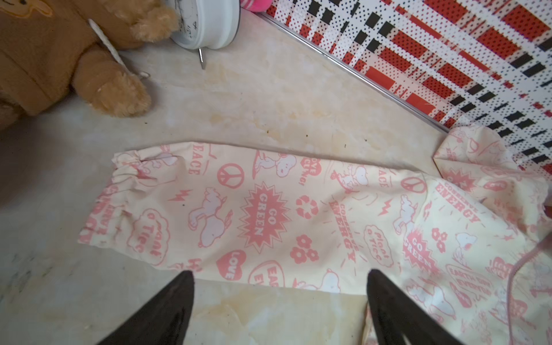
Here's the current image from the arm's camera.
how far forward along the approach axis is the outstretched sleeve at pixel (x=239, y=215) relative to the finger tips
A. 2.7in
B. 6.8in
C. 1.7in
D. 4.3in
D. 4.3in
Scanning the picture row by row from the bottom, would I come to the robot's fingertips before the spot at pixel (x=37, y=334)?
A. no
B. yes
A. no
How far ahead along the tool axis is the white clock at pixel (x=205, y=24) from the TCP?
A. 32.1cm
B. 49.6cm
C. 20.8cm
C. 20.8cm
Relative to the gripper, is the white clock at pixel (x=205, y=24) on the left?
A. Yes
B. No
A. Yes
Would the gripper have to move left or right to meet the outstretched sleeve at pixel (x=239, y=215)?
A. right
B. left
B. left
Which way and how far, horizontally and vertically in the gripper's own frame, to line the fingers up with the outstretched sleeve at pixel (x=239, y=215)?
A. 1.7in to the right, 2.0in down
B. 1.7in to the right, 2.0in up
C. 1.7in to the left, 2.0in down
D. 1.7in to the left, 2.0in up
C. 1.7in to the left, 2.0in down
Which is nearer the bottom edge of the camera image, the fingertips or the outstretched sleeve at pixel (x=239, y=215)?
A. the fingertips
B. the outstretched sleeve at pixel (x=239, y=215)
A. the fingertips
